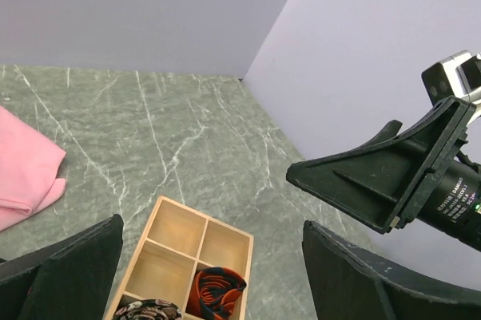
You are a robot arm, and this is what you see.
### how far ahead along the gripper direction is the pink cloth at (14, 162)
21.3 centimetres

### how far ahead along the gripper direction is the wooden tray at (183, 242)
16.3 centimetres

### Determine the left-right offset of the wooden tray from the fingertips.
left 6.0 centimetres

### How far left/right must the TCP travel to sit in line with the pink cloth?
left 28.4 centimetres

